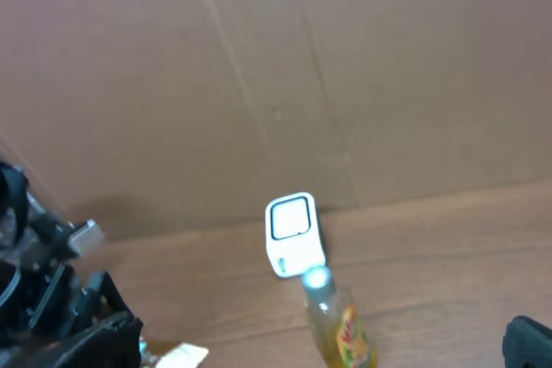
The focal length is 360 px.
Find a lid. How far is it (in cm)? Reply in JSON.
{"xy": [318, 283], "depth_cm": 34.8}
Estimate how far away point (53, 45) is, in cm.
67.2
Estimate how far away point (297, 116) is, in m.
0.652
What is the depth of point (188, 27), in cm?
59.9
